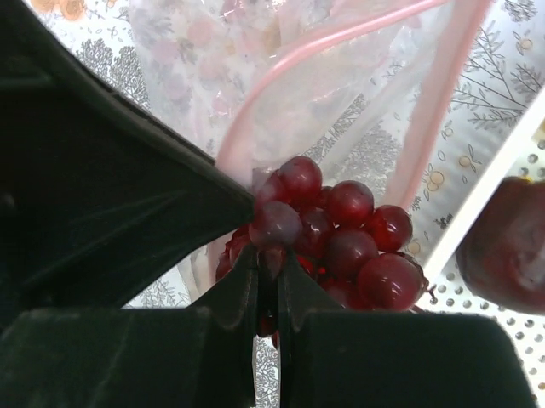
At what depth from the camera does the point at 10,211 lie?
0.069 metres

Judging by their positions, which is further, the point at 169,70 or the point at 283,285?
the point at 169,70

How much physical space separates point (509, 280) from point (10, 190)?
0.777ft

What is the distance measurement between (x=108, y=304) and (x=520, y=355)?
0.297 m

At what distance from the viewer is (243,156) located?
11.9cm

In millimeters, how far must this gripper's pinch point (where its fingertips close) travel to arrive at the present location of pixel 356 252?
40

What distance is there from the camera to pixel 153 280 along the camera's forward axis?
10.1 cm

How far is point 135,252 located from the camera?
99mm

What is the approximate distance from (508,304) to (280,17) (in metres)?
0.284

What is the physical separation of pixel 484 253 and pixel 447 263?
0.062 meters

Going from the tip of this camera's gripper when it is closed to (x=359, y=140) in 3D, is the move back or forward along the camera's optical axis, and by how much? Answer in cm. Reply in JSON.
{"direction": "forward", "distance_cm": 13.4}

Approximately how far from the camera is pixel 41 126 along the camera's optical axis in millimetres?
65

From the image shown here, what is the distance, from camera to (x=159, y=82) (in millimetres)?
330

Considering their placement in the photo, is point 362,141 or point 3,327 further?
point 362,141

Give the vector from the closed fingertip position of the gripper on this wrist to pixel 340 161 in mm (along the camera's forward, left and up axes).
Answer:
(139, -59, 59)

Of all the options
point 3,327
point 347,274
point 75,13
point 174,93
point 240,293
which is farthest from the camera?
point 75,13

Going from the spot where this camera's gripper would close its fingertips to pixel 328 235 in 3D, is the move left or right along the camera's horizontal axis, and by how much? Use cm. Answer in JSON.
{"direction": "right", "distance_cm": 2.4}

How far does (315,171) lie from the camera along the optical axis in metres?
0.145

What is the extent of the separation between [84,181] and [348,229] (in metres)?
0.095

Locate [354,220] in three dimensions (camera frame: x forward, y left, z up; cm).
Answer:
(13.6, -3.3, -0.5)

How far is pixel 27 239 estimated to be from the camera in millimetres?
73

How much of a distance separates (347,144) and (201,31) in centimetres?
17.8

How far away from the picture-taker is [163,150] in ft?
0.278

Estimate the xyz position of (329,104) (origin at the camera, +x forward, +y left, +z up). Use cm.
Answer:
(28.7, -4.8, 8.9)

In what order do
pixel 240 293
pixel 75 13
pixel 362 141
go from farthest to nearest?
1. pixel 75 13
2. pixel 362 141
3. pixel 240 293

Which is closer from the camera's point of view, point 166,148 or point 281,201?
point 166,148

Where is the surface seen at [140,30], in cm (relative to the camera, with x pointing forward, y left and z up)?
(33.4, 13.4, 17.9)
